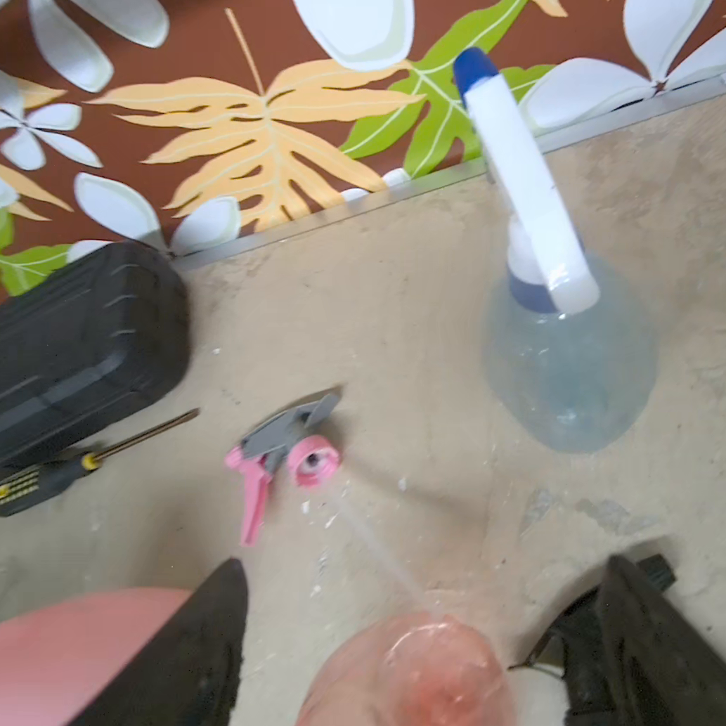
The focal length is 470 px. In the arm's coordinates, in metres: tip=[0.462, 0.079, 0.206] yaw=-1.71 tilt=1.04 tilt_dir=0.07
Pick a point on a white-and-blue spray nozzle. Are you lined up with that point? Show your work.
White-and-blue spray nozzle: pixel (546, 253)
Going straight down, the gripper lands at: (543, 610)
Gap right in the picture ≈ 0.033 m
Gap up in the picture ≈ 0.088 m
Picture right, in the arm's axes = (cos(yaw), sin(yaw)) = (cos(-1.71), sin(-1.71)) = (-0.139, -0.990)
Picture up, in the arm's axes = (-sin(yaw), cos(yaw)) = (0.990, -0.139)
Move = gap right × picture right + gap up × picture up = 0.033 × (-0.139, -0.990) + 0.088 × (0.990, -0.139) = (0.083, -0.045) m
Goal = tip + move = (0.462, 0.079) + (0.083, -0.045) = (0.545, 0.034) m
Distance to move = √(0.083² + (-0.045)²) = 0.094 m
Lined up (within 0.02 m)? 0.094 ≥ 0.02, so no
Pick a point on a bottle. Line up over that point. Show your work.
Bottle: pixel (574, 296)
Going straight down, the gripper lands at: (543, 610)
Gap right in the picture ≈ 0.040 m
Gap up in the picture ≈ 0.077 m
Picture right, in the arm's axes = (cos(yaw), sin(yaw)) = (cos(-1.71), sin(-1.71)) = (-0.139, -0.990)
Picture up, in the arm's axes = (-sin(yaw), cos(yaw)) = (0.990, -0.139)
Move = gap right × picture right + gap up × picture up = 0.040 × (-0.139, -0.990) + 0.077 × (0.990, -0.139) = (0.071, -0.050) m
Goal = tip + move = (0.462, 0.079) + (0.071, -0.050) = (0.533, 0.029) m
Distance to move = √(0.071² + (-0.050)²) = 0.087 m
Already lined up (within 0.02 m)? 0.087 ≥ 0.02, so no
